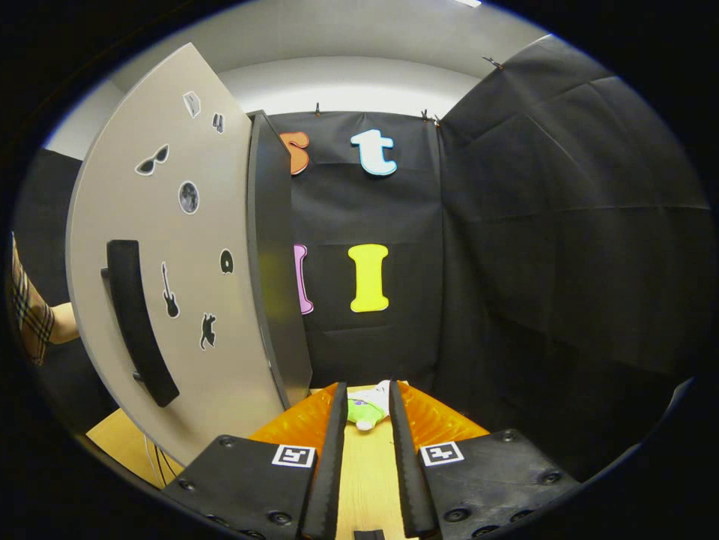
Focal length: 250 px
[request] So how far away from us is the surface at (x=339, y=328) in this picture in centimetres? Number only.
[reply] 100.4
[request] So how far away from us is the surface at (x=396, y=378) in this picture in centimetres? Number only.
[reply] 107.2
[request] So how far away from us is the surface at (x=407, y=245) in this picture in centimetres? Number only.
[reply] 103.7
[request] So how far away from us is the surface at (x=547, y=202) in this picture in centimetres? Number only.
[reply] 50.7
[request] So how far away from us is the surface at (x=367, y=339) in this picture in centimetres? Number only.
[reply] 103.1
